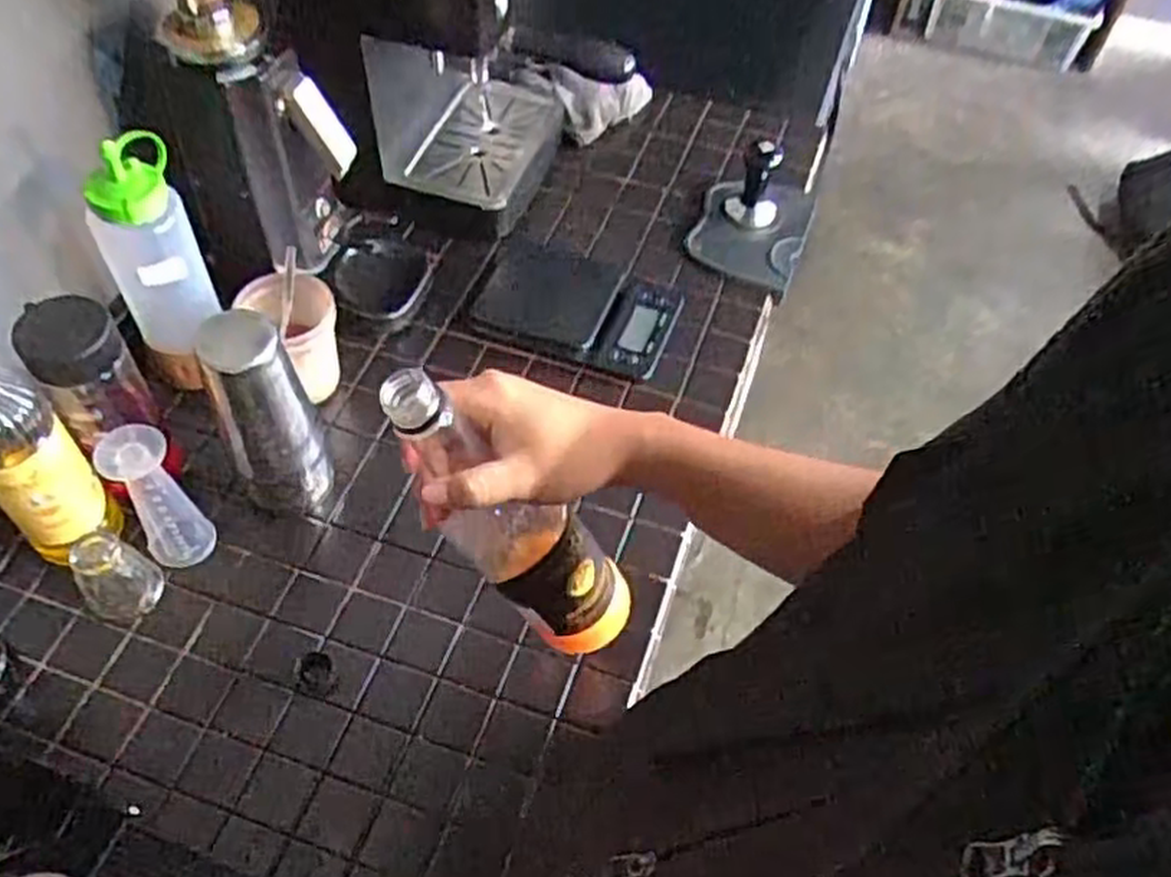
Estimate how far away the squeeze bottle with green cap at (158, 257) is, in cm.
75.7
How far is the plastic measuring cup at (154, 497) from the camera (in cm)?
70.1
